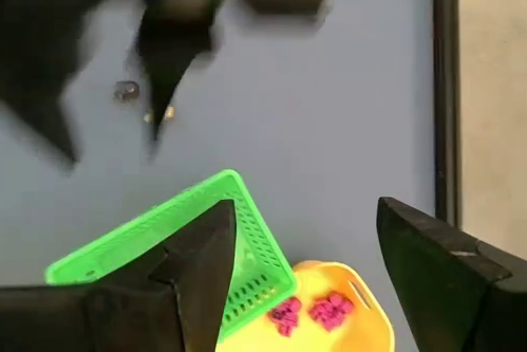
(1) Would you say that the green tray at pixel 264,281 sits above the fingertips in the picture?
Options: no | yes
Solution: no
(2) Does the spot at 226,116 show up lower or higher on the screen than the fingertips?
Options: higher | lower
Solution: higher
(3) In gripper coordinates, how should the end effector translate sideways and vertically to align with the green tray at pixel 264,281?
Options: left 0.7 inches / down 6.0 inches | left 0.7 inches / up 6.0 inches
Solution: left 0.7 inches / down 6.0 inches
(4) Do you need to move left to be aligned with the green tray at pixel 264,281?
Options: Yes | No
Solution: Yes
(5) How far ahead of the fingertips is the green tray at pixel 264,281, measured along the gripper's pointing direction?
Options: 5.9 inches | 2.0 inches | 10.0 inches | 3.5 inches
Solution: 5.9 inches
